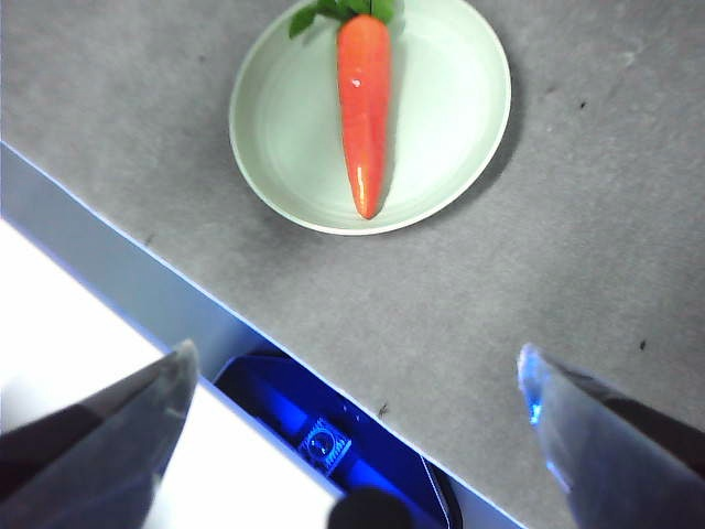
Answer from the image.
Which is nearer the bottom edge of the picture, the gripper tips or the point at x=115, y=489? The point at x=115, y=489.
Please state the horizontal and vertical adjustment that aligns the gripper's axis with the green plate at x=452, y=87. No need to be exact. Right: 0.07 metres, up: 0.06 metres.
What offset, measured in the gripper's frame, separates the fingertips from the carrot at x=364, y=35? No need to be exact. Right: 0.00 metres, up: 0.09 metres, forward: 0.26 metres.
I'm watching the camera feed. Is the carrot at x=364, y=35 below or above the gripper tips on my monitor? Above.
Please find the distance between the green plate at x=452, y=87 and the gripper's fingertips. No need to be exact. 0.28 metres.
